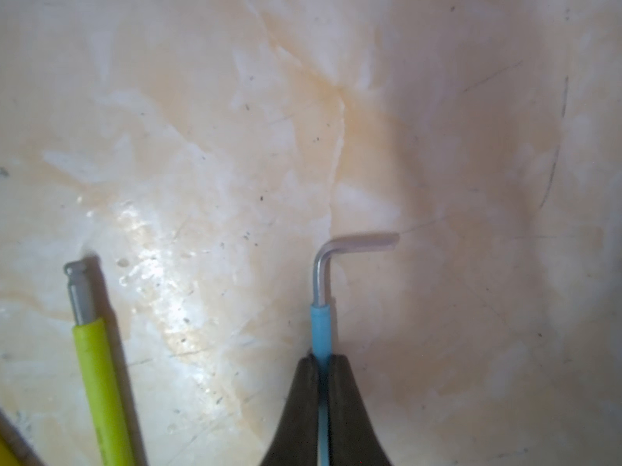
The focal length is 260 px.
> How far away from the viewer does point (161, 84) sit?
8.3 centimetres
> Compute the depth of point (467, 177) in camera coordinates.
9.5 centimetres
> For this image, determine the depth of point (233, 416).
9.7 centimetres
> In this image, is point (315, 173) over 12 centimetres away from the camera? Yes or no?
No
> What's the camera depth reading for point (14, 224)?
8.3 centimetres
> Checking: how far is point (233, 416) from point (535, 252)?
13.0 centimetres
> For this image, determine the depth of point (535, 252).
10.1 centimetres
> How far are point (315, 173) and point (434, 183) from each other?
4.3 centimetres
